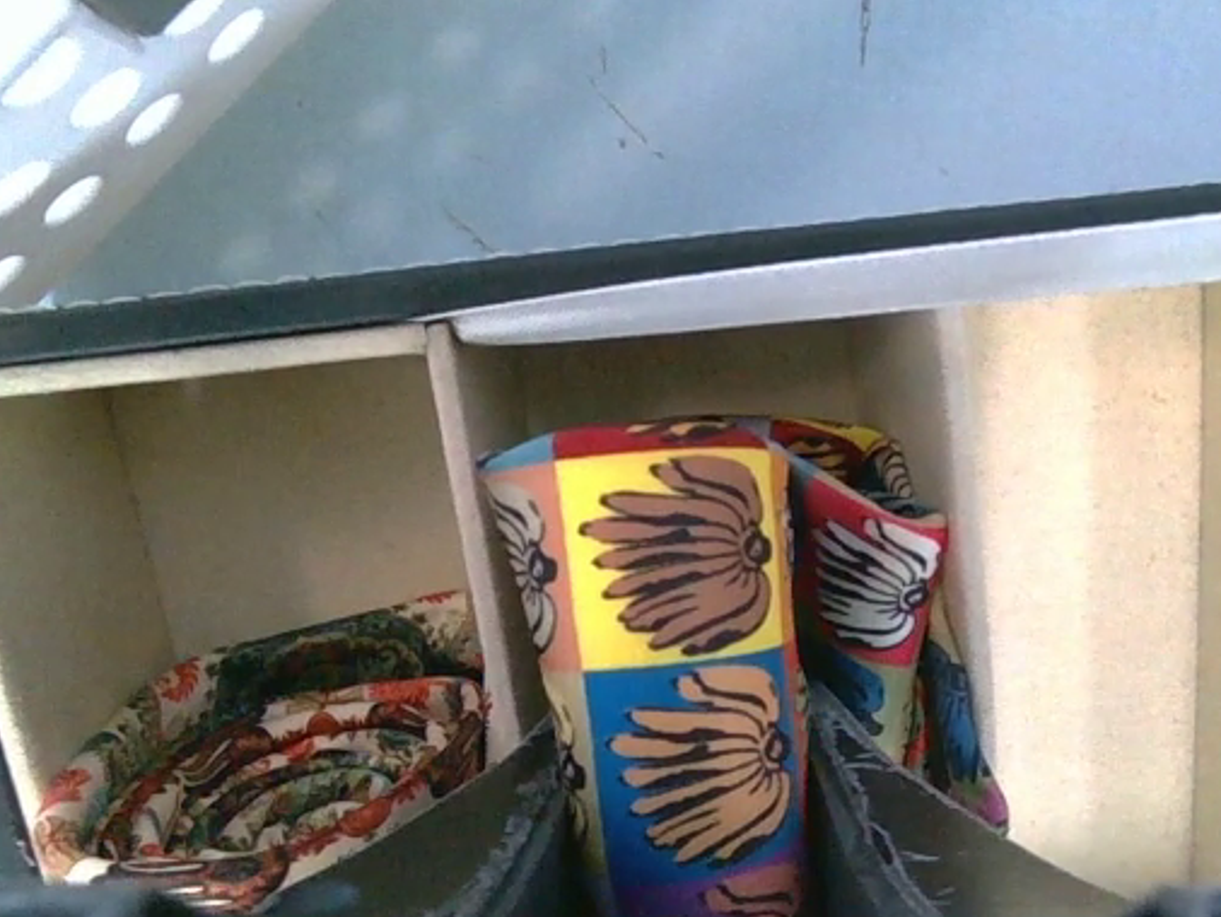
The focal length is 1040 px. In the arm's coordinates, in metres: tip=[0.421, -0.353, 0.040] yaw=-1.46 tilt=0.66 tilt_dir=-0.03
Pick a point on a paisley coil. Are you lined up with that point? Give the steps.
Paisley coil: pixel (266, 758)
Going straight down, the gripper lands at: (687, 702)
Gap right in the picture ≈ -0.061 m
Gap up in the picture ≈ -0.009 m
Picture right, in the arm's axes = (cos(yaw), sin(yaw)) = (cos(-1.46), sin(-1.46)) = (0.111, -0.994)
Picture up, in the arm's axes = (-sin(yaw), cos(yaw)) = (0.994, 0.111)
Move = gap right × picture right + gap up × picture up = -0.061 × (0.111, -0.994) + (-0.009) × (0.994, 0.111) = (-0.016, 0.060) m
New position = tip + move = (0.421, -0.353) + (-0.016, 0.060) = (0.405, -0.293) m
Length of the move = √((-0.016)² + 0.060²) = 0.062 m
Lined up (within 0.02 m)? 0.062 ≥ 0.02, so no
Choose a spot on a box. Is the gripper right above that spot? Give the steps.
Box: pixel (278, 481)
Going straight down, the gripper lands at: (687, 702)
Gap right in the picture ≈ -0.062 m
Gap up in the picture ≈ 0.029 m
Picture right, in the arm's axes = (cos(yaw), sin(yaw)) = (cos(-1.46), sin(-1.46)) = (0.111, -0.994)
Picture up, in the arm's axes = (-sin(yaw), cos(yaw)) = (0.994, 0.111)
Move = gap right × picture right + gap up × picture up = -0.062 × (0.111, -0.994) + 0.029 × (0.994, 0.111) = (0.022, 0.065) m
New position = tip + move = (0.421, -0.353) + (0.022, 0.065) = (0.443, -0.288) m
Length of the move = √(0.022² + 0.065²) = 0.069 m
Lined up (within 0.02 m)? 0.069 ≥ 0.02, so no
